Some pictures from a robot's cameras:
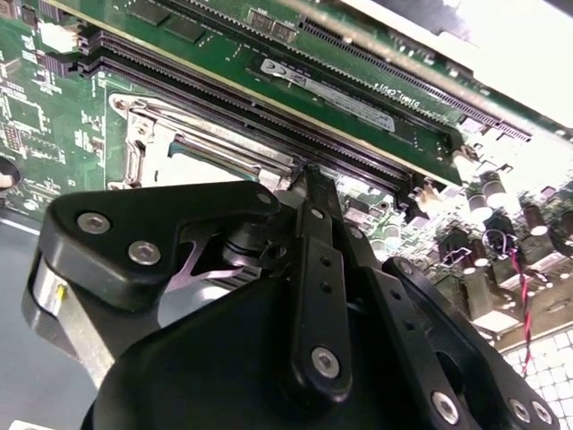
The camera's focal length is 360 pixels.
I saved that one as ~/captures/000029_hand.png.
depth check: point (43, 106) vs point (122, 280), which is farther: point (43, 106)
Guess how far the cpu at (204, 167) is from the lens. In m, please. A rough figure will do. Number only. 0.16
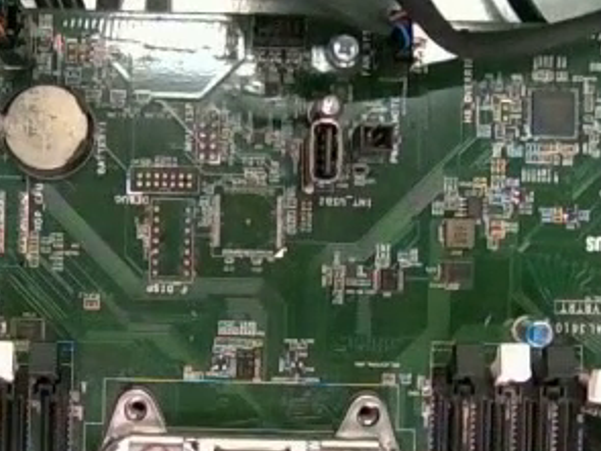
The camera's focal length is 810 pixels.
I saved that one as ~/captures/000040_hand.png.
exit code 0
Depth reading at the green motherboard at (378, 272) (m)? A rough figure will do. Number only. 0.20
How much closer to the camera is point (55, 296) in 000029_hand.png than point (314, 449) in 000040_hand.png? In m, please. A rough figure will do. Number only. 0.12
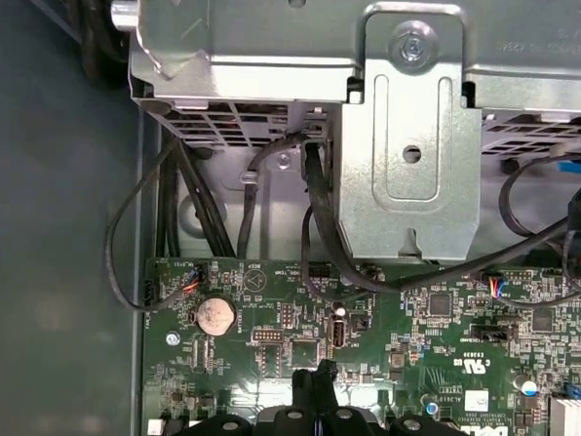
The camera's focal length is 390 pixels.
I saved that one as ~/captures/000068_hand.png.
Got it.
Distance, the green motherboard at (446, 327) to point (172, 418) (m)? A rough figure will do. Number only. 0.16
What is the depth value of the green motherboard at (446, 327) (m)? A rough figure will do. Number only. 0.21
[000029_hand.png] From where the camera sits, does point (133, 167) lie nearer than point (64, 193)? yes
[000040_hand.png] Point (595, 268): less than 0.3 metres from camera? yes
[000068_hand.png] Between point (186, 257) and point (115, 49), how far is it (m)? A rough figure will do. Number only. 0.13
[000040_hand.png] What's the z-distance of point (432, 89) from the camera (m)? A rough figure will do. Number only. 0.21
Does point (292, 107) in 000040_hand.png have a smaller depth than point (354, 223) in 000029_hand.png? no
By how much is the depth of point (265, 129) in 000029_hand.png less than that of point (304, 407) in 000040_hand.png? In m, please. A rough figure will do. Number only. 0.05
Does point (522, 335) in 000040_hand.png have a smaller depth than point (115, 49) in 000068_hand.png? no
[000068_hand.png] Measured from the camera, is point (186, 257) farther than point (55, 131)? yes
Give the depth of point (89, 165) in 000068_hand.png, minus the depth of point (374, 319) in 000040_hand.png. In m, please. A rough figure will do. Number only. -0.04
